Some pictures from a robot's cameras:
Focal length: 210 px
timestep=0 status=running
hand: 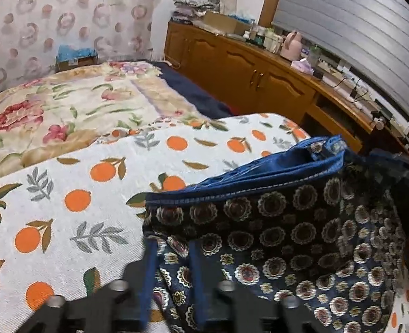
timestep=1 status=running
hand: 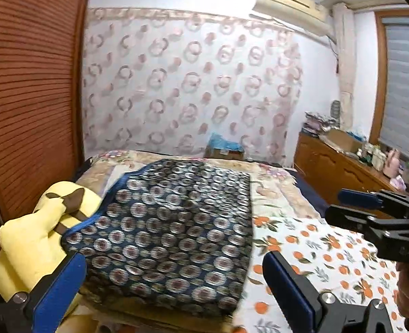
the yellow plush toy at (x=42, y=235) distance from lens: 0.29 metres
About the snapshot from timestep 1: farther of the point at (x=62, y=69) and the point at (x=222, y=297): The point at (x=62, y=69)
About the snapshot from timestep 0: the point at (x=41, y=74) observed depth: 1.20 metres
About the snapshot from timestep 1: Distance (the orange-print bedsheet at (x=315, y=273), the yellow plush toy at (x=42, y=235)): 0.50 metres
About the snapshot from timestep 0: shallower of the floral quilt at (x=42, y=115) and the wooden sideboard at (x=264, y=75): The floral quilt
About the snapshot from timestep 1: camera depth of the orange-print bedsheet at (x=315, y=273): 0.29 metres
